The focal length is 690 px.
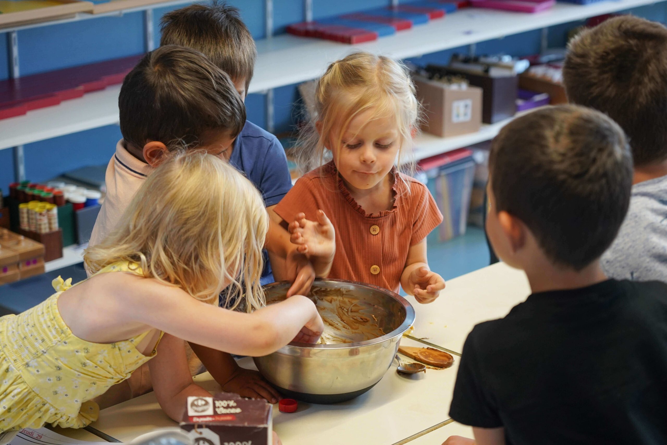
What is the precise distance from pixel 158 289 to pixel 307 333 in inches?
11.9

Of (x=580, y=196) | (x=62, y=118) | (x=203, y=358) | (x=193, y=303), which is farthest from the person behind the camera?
(x=62, y=118)

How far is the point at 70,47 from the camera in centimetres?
253

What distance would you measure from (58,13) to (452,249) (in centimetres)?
218

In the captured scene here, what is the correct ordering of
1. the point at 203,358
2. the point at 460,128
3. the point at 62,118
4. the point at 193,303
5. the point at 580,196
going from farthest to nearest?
the point at 460,128, the point at 62,118, the point at 203,358, the point at 193,303, the point at 580,196

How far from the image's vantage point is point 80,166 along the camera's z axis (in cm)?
266

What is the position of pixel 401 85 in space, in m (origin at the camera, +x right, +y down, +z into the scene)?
(0.14, -0.29, 1.47)

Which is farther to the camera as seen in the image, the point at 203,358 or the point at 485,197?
the point at 485,197

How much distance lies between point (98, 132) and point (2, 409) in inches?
69.9

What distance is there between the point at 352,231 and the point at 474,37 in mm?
1861

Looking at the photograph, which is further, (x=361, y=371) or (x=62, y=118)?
(x=62, y=118)

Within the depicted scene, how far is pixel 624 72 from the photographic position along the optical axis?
108cm

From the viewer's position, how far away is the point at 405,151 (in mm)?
1533

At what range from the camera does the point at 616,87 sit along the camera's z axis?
42.5 inches

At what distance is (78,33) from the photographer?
8.30ft

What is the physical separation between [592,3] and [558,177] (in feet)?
10.9

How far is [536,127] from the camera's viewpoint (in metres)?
0.74

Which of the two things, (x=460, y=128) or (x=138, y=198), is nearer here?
(x=138, y=198)

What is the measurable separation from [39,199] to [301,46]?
124 cm

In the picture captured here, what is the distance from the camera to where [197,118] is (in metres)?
1.20

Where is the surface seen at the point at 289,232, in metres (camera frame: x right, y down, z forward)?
(-0.09, 0.02, 1.48)

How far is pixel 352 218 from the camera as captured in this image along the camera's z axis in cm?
151

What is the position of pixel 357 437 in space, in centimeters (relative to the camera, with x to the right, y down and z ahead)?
(4, 33, 106)
